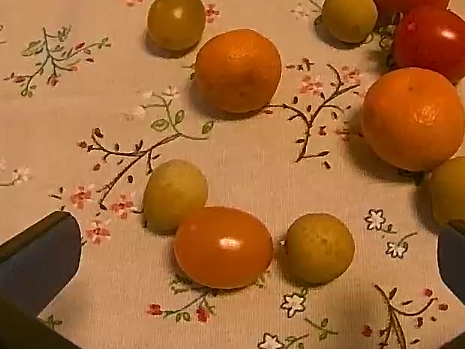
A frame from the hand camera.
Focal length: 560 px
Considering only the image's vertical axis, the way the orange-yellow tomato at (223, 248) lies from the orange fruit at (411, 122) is down.
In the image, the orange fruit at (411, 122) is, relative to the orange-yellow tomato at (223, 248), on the right.
